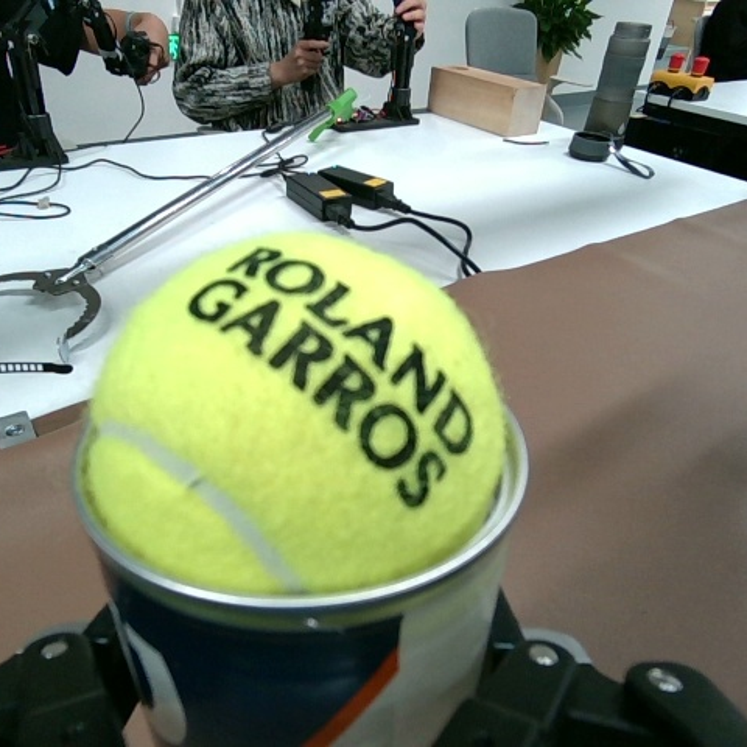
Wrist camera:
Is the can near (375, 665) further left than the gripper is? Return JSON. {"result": false}
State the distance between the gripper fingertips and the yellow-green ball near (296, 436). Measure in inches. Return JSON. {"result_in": 4.0}
